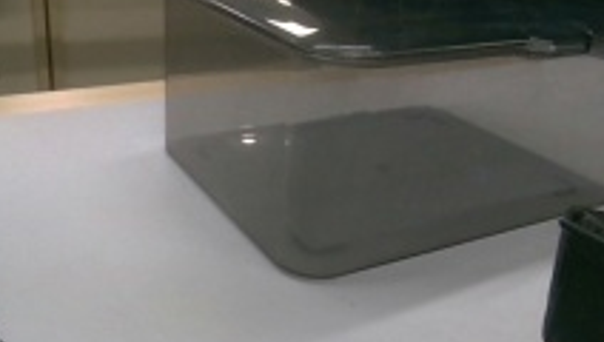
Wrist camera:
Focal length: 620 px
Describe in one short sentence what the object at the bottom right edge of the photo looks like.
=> It looks like the corner of a black container, only partly in view.
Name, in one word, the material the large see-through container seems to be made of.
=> Plastic
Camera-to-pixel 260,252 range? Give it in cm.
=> Approximately 27.9 centimeters.
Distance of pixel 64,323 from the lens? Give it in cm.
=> Approximately 21.7 centimeters.
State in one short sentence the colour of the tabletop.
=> The tabletop is white or light grey.
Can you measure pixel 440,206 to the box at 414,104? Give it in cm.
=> Approximately 5.8 centimeters.
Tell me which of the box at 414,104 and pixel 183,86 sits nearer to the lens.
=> The box at 414,104.
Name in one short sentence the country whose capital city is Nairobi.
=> Nairobi is the capital of Kenya.
